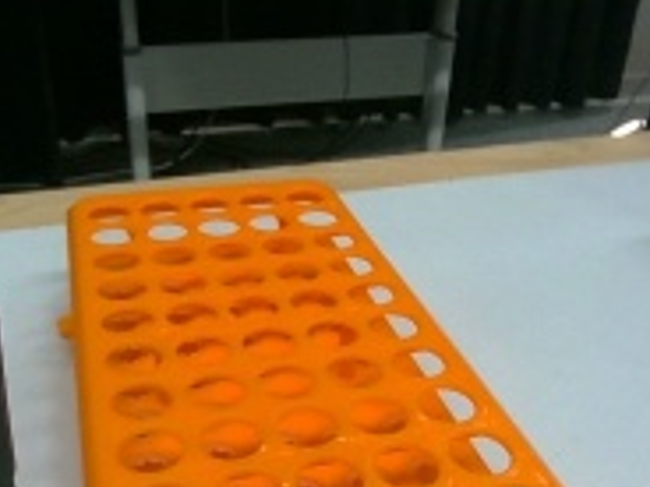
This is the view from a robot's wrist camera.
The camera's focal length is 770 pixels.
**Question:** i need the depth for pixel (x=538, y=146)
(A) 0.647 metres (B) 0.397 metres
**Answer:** A

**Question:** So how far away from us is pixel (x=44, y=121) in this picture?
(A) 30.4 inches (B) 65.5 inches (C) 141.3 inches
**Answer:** B

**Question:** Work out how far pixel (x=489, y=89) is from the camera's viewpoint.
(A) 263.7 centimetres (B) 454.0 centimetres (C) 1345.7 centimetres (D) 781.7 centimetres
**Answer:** A

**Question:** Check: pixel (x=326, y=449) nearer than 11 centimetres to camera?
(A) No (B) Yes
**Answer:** A

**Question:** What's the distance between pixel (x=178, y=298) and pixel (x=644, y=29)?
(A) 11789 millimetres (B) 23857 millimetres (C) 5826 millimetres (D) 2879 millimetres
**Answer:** D

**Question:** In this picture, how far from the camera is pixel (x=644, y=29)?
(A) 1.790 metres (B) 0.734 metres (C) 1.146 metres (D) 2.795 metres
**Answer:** D

